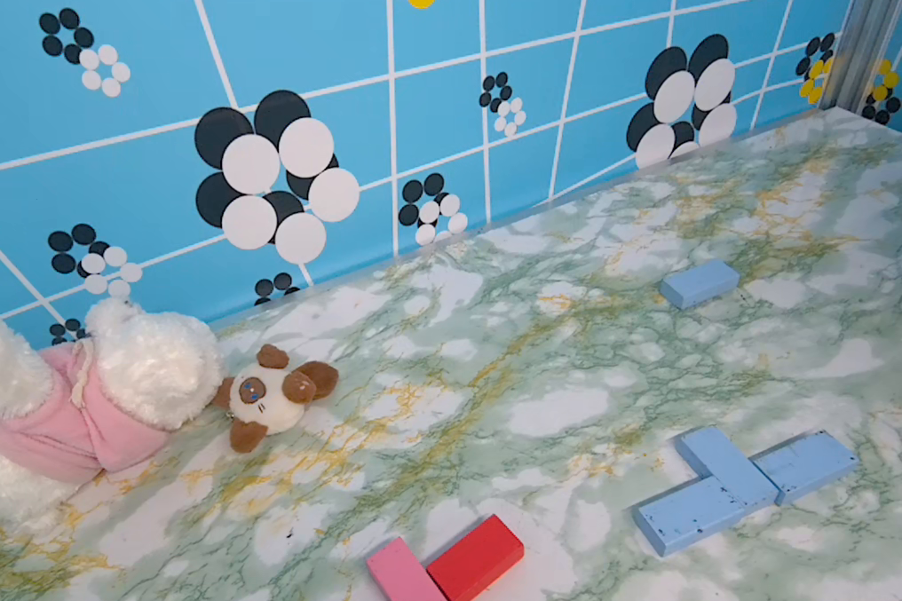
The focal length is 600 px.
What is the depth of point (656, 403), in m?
0.478
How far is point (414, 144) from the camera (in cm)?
63.6
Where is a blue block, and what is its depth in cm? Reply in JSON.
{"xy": [692, 287], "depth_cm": 54.3}
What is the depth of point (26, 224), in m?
0.538
